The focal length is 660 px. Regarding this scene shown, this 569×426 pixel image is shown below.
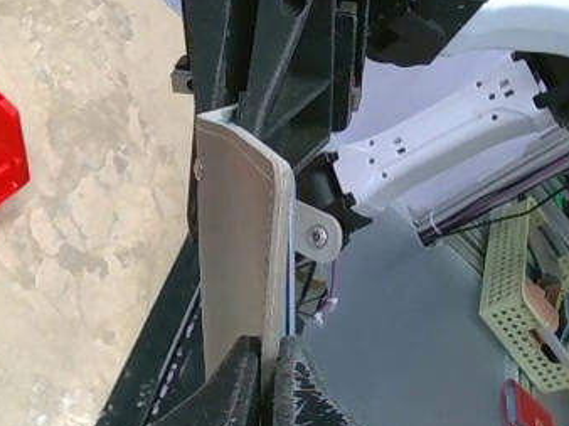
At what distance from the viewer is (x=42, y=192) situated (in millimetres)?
579

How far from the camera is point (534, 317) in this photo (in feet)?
3.154

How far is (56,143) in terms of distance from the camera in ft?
2.019

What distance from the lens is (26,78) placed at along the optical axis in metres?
0.628

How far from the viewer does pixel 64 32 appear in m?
0.693

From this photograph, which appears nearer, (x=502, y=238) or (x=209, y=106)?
(x=209, y=106)

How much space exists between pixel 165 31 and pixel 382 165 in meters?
0.363

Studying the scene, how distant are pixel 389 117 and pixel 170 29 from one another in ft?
1.062

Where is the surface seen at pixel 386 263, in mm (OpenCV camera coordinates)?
(141, 70, 900)

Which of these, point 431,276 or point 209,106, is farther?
point 431,276

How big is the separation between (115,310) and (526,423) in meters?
0.632

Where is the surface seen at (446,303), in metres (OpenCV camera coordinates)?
(0.242, 0.136, 0.963)

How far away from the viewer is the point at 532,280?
105.6cm

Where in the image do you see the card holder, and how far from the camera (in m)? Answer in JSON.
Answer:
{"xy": [248, 234], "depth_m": 0.156}

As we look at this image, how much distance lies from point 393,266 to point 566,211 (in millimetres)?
792

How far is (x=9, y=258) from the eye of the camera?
52.7 cm

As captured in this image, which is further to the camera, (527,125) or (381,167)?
(381,167)

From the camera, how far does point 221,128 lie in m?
0.177
